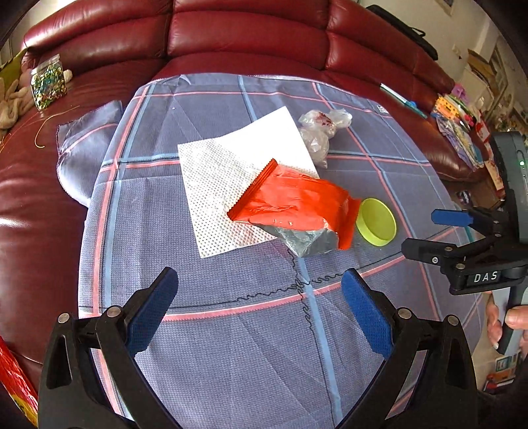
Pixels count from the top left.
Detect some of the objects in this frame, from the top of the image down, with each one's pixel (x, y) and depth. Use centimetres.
crumpled clear plastic bag: [318, 126]; 23.0 cm
white paper towel: [216, 172]; 19.6 cm
red plastic package: [312, 215]; 14.8 cm
yellow-green plastic lid: [376, 222]; 19.4 cm

